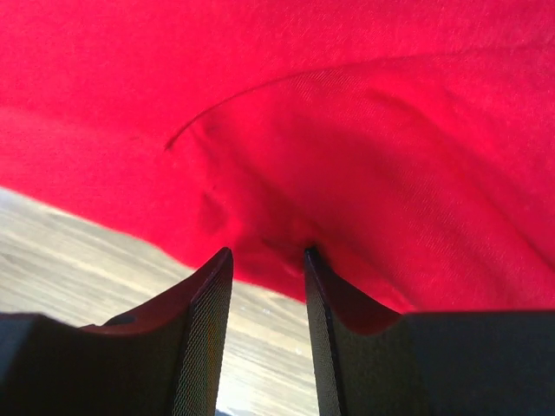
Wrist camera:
Distance to the spot at pixel (356,81) exceeds distance to the spot at pixel (59,356) by how much?
A) 7 centimeters B) 12 centimeters
A
Distance to the spot at pixel (216,125) exceeds distance to the spot at pixel (512,140) by how much?
A) 6 centimeters B) 13 centimeters C) 3 centimeters D) 1 centimeter
C
